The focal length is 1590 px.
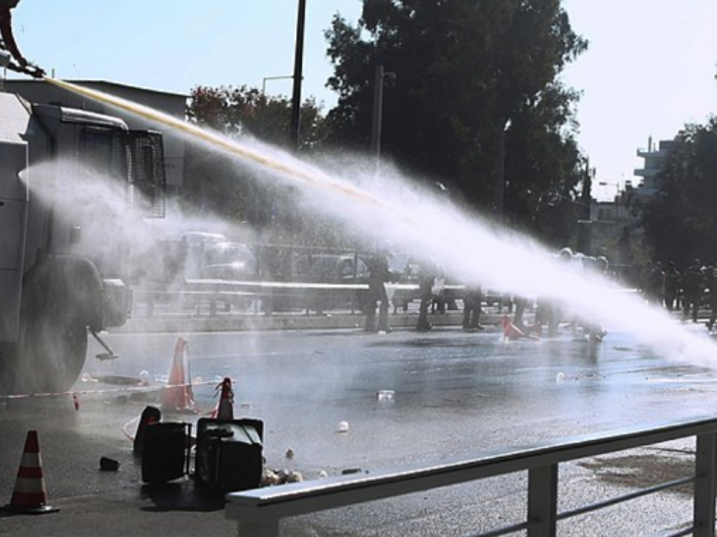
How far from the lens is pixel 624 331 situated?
40873 mm

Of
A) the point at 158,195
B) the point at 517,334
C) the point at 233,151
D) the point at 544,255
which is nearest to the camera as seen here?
the point at 158,195

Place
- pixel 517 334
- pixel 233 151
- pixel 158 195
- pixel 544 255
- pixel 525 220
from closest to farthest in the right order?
pixel 158 195 → pixel 233 151 → pixel 517 334 → pixel 544 255 → pixel 525 220

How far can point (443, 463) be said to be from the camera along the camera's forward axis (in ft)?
12.1

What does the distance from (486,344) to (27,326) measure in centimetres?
1628

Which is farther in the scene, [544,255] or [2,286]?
[544,255]

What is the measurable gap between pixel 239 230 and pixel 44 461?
3396cm

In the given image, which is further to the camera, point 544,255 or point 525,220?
point 525,220

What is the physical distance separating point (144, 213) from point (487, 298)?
3217cm

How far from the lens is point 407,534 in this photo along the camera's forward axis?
370 inches

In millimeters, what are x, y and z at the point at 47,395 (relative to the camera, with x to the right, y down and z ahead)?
(-3180, 1298, 16371)

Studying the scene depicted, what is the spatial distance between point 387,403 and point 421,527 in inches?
306

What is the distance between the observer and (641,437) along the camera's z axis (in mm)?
4729

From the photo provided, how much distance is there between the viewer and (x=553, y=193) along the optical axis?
221ft

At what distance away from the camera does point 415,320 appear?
41327 millimetres

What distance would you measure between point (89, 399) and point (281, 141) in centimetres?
5179

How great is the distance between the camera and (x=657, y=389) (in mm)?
21734

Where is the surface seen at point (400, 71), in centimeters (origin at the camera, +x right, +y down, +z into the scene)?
(165, -780, 6262)

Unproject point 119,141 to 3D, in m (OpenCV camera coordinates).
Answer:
(-2.52, -1.34, 16.86)

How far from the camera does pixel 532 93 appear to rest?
64632 mm

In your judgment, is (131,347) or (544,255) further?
(544,255)

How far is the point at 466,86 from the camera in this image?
2457 inches

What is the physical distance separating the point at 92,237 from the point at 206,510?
7.21 m
